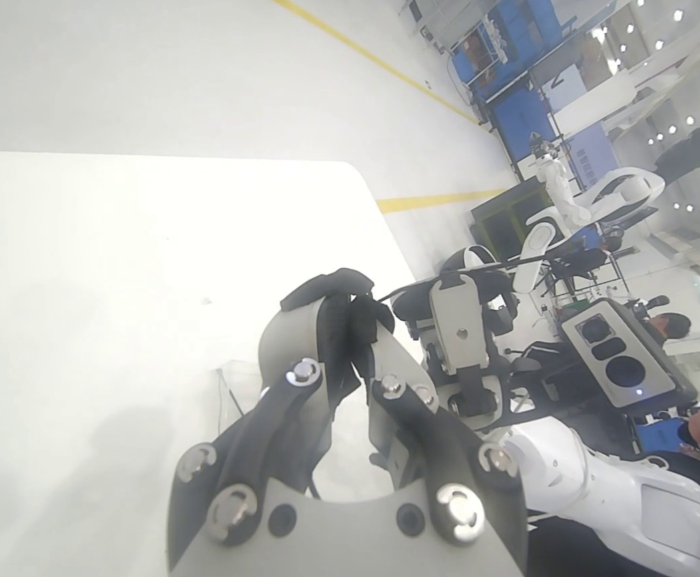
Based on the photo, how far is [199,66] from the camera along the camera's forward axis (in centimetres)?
140.2

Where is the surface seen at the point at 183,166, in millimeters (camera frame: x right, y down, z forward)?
(-212, -152, 395)

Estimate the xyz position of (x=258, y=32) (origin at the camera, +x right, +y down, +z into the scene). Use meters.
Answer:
(-0.519, -1.452, 1.819)

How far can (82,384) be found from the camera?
249 mm

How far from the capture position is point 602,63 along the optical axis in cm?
538.9

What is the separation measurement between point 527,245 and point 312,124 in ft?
5.254

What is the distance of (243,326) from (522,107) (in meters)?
7.210

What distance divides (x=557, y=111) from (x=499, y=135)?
968 mm

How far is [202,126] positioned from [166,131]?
0.167m

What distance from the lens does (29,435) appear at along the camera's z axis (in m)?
0.218

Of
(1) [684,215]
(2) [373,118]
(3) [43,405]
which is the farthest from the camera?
(1) [684,215]

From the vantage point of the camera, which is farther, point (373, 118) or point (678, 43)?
point (678, 43)

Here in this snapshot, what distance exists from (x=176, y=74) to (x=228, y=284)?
137.9 cm

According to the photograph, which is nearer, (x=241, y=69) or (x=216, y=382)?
(x=216, y=382)

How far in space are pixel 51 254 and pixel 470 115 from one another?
6.335 m

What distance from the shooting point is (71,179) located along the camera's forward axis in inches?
11.96

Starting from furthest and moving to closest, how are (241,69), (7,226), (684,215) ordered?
(684,215) → (241,69) → (7,226)

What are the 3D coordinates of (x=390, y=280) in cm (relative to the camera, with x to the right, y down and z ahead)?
(8.8, -1.3, 64.1)

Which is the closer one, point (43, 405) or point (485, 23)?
point (43, 405)

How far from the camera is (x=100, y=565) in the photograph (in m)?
0.213

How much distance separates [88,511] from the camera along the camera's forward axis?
221 mm

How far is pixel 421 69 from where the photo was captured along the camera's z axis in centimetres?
415.7

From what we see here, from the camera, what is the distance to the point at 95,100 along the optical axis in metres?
1.027
